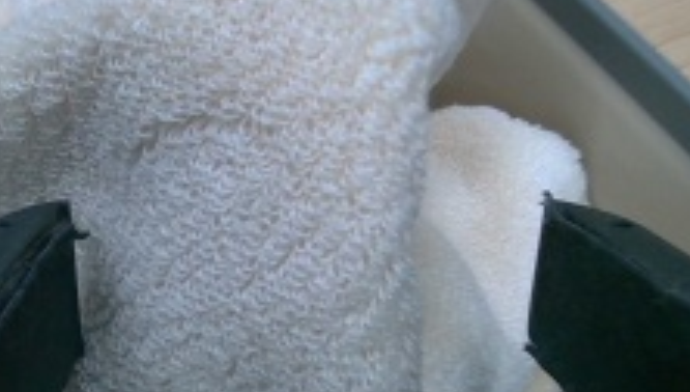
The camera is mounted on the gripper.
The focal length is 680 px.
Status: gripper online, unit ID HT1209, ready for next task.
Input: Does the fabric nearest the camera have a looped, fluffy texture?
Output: Yes, it does.
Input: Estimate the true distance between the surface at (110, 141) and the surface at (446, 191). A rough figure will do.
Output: 10 cm
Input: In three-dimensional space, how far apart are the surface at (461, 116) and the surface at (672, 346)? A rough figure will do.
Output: 11 cm
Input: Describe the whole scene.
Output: A pale, looped terry cloth fills much of the view between two black gripper jaws. Behind it is a smoother-looking piece of white fabric, next to the beige wall of a container with a grey rim. A bit of light wood-coloured surface shows in the top right corner.
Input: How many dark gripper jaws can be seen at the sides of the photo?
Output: There are two dark gripper jaws.
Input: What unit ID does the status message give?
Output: HT1209
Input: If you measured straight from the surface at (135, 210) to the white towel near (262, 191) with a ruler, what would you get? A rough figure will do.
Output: 2 cm
